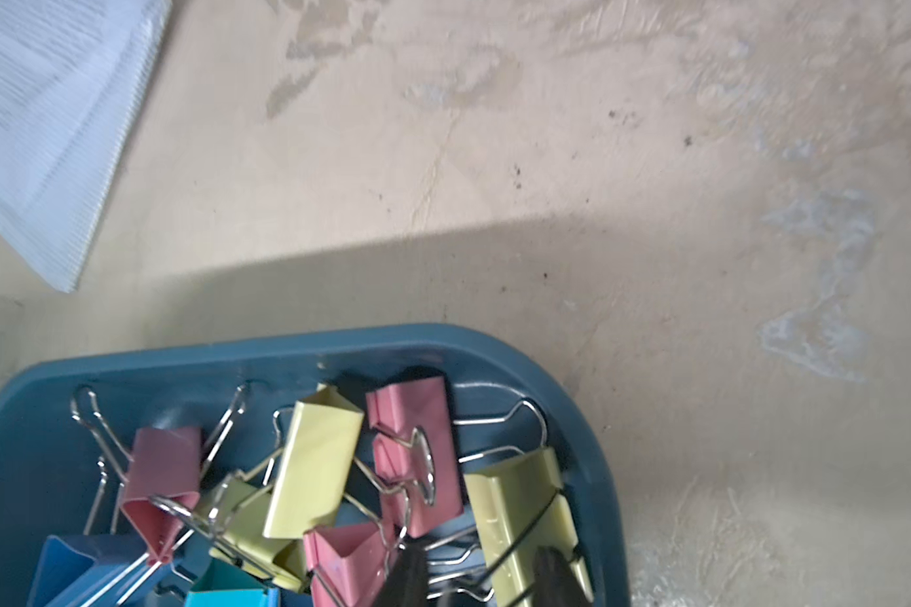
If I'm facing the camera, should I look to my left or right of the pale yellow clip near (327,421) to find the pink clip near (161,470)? right
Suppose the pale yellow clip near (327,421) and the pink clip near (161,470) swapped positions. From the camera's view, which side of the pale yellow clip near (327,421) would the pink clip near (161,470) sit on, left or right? right
